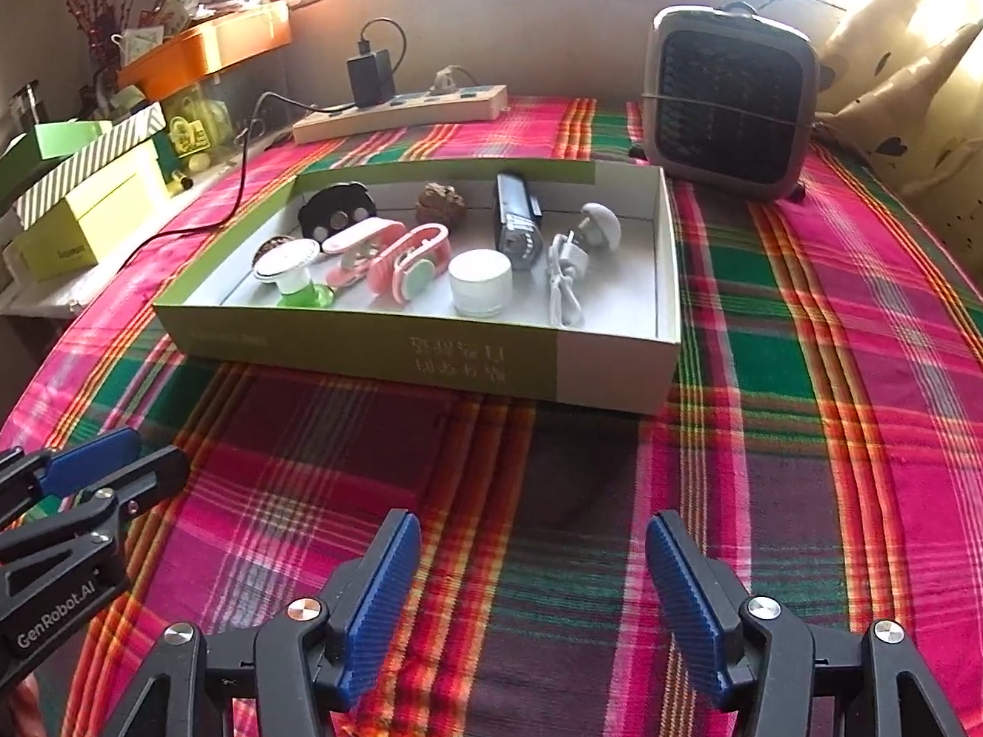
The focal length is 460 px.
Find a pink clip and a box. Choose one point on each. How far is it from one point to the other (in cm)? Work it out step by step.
Pink clip: at (402, 272), depth ≈ 19.7 cm
Box: at (616, 362), depth ≈ 14.2 cm
Gap in the image plane ≈ 9.7 cm
Depth gap = 19.7 - 14.2 = 5.5 cm
Total distance = sqrt(gap in the image plane^2 + depth gap^2) = sqrt(9.7^2 + 5.5^2) = 11.2 cm
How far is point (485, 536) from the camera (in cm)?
13.6
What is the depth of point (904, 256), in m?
0.242
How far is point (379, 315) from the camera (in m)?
0.146
